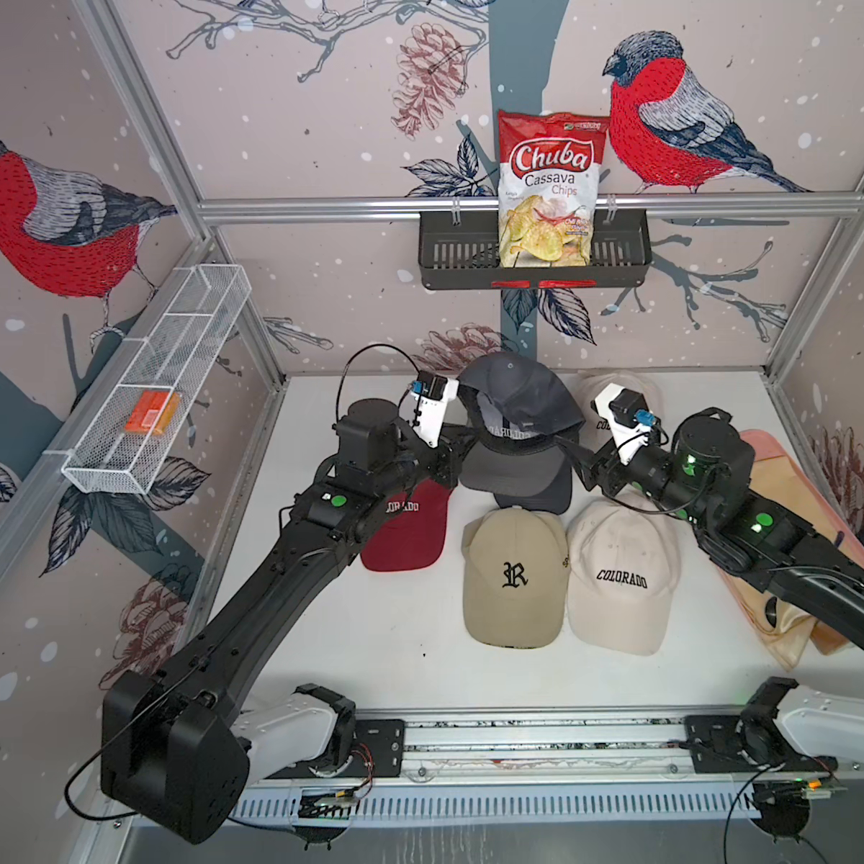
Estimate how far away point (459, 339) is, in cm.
122.8
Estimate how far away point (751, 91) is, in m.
0.844
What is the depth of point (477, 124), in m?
0.879
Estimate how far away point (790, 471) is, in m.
1.038
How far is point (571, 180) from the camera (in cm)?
85.6
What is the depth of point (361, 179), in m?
0.927
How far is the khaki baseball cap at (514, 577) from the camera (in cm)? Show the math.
Edges: (462, 577), (567, 577)
True size ≈ 17.8 cm
Apparent size = 567 − 462 = 105 px
Focal length ≈ 520 px
Depth = focal length × true size ÷ apparent size = 520 × 17.8 ÷ 105 = 88.2 cm
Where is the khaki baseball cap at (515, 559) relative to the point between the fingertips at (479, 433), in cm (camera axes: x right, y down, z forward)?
5.7, 21.2, 10.7
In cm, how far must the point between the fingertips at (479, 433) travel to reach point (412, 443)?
12.2
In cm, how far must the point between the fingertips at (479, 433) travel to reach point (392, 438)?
18.9
